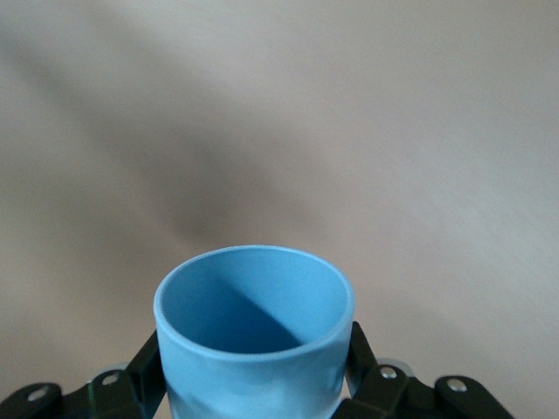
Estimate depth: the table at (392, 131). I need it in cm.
33.7 centimetres
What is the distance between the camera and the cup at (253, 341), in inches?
7.0 inches
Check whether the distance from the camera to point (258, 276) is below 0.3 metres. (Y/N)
Y
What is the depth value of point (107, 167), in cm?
40.3 centimetres
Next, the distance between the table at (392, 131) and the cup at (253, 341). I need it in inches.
9.9 inches
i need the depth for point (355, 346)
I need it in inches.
5.1 inches
